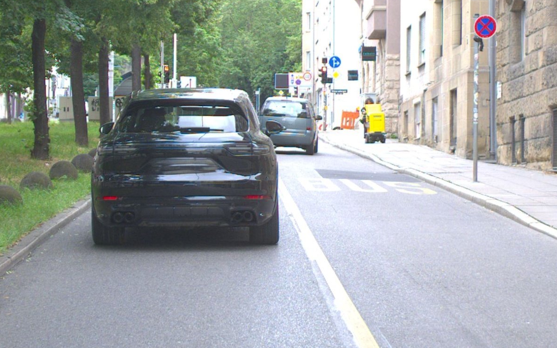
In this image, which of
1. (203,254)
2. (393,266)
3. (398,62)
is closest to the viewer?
(393,266)

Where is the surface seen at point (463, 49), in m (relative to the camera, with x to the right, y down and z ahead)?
(5.27, -3.51, 45.71)

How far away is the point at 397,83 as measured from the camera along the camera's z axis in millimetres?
64897

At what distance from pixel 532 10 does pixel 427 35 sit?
731 inches

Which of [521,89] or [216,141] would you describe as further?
[521,89]

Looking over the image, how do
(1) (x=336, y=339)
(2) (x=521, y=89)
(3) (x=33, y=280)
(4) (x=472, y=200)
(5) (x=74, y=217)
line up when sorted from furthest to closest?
(2) (x=521, y=89) → (4) (x=472, y=200) → (5) (x=74, y=217) → (3) (x=33, y=280) → (1) (x=336, y=339)

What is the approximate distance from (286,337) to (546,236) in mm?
8362

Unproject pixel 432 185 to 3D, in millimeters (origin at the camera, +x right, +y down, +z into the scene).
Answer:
(2774, 214, 28993)

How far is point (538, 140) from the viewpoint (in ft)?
110

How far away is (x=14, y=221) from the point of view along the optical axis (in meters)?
17.5

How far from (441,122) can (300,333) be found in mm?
39198

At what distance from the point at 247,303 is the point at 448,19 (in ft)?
125

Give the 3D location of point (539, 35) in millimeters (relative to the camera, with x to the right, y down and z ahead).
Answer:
(5425, -2850, 33415)

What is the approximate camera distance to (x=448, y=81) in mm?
48905

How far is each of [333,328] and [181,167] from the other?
4906 mm

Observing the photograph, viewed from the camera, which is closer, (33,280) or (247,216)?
(33,280)

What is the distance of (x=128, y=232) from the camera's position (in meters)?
16.2

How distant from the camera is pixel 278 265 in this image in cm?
1538

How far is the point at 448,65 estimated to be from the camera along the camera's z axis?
1916 inches

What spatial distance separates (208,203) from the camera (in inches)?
619

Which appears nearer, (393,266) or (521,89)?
(393,266)

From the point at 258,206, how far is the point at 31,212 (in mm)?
4137

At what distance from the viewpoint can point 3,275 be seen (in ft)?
44.1
